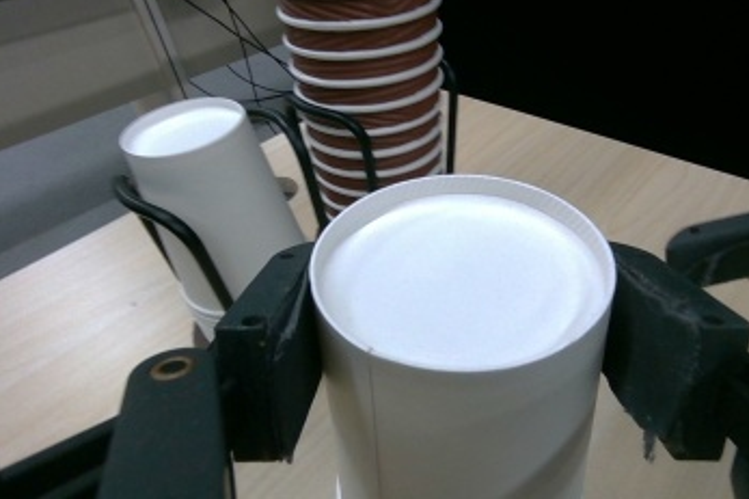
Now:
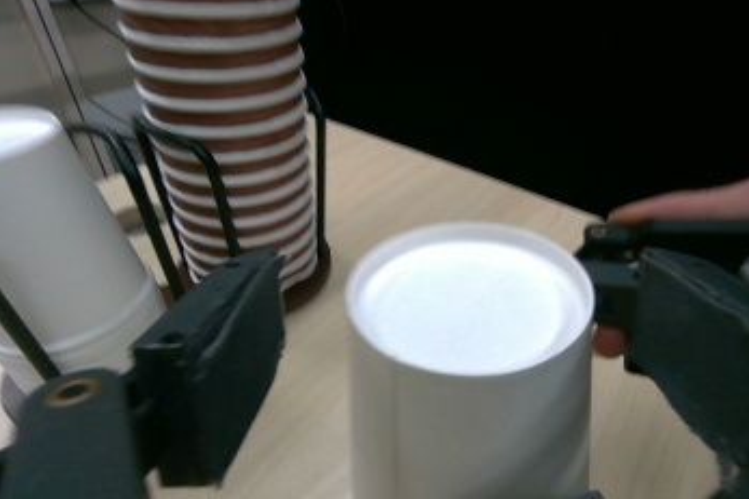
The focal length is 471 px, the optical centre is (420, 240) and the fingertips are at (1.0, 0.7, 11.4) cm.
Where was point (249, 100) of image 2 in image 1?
[393, 74]
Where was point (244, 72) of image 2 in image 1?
[389, 47]
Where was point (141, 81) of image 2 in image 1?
[294, 60]
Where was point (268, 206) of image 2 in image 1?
[403, 175]
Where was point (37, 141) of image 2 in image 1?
[230, 128]
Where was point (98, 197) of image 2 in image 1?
[268, 174]
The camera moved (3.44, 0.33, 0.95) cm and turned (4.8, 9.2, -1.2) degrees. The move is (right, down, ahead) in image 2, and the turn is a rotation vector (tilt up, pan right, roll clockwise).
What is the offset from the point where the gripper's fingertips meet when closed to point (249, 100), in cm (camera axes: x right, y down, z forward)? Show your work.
In image 1: (393, 74)
Lens distortion: small
Without the rotation = (393, 74) rotated by (-4.8, -9.2, 1.2) degrees = (321, 113)
Parallax in x = 321 - 249 = 72 px
Pixels from centre = 321 - 420 = -99 px
Depth = (focal length * move right - pixels from centre * move ahead) / parallax = (471 * 3.44 - (-99) * 0.95) / 72 = (1620.24 - (-94.05)) / 72 = 1714.29 / 72 = 23.8 cm
Right of the camera = (x - centre x) * depth / focal length = (249 - 420) * 23.8 / 471 = -8.6 cm
Down from the camera = (y - centre y) * depth / focal length = (100 - 240) * 23.8 / 471 = -7.1 cm
Offset = (right, down, depth) - fingertips = (-8.6, -7.1, 23.8) - (1.0, 0.7, 11.4) = (-9.6, -7.8, 12.4) cm
Between the fingers? no
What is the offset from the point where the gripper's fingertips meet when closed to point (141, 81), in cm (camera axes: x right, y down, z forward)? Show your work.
In image 1: (294, 60)
Lens distortion: small
Without the rotation = (294, 60) rotated by (-4.8, -9.2, 1.2) degrees = (217, 92)
Parallax in x = 217 - 141 = 76 px
Pixels from centre = 217 - 420 = -203 px
Depth = (focal length * move right - pixels from centre * move ahead) / parallax = (471 * 3.44 - (-203) * 0.95) / 76 = (1620.24 - (-192.85)) / 76 = 1813.09 / 76 = 23.9 cm
Right of the camera: about -14.4 cm
Down from the camera: about -8.2 cm
Offset = (right, down, depth) - fingertips = (-14.4, -8.2, 23.9) - (1.0, 0.7, 11.4) = (-15.4, -8.9, 12.5) cm
Between the fingers? no
